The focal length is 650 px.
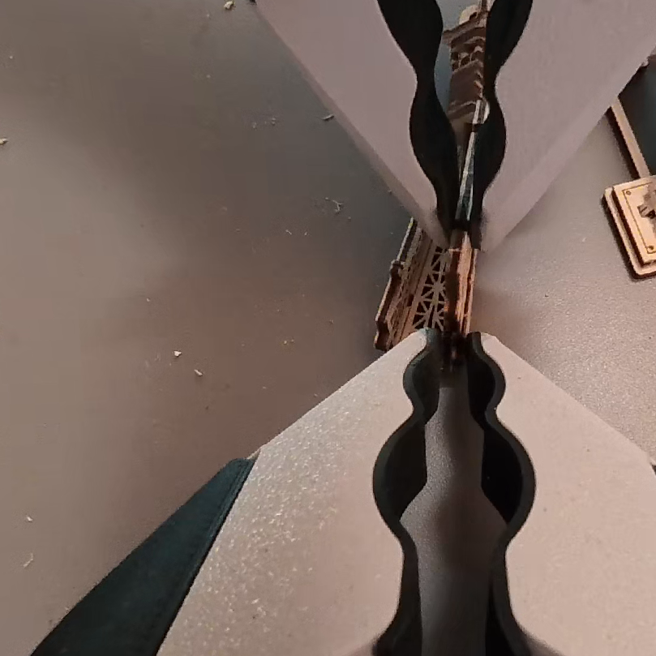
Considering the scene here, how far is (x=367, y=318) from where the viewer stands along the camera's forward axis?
0.16 metres

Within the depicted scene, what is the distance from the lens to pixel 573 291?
156 millimetres

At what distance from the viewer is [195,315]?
0.565 ft

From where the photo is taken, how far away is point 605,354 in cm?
14.8

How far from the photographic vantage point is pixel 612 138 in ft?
0.56
